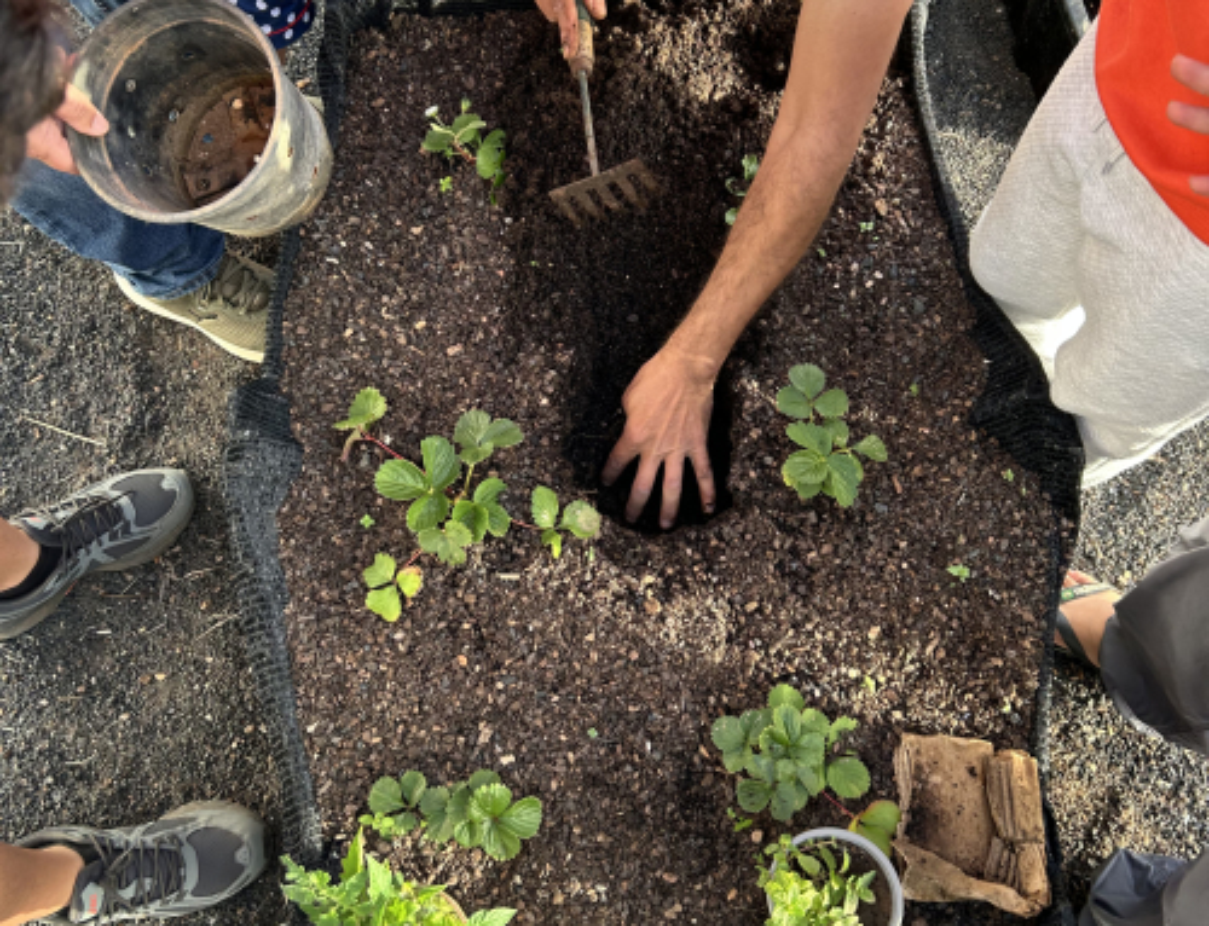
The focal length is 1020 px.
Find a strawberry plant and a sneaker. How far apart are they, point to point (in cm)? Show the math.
Strawberry plant: at (450, 499), depth ≈ 99.1 cm
Sneaker: at (221, 305), depth ≈ 114.6 cm
Offset across the image ≈ 35.2 cm
Depth offset = 114.6 - 99.1 = 15.5 cm
Distance = sqrt(offset across the image^2 + depth offset^2) = sqrt(35.2^2 + 15.5^2) = 38.5 cm
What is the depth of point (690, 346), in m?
0.963
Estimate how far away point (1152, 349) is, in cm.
82.1
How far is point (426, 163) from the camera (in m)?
1.070
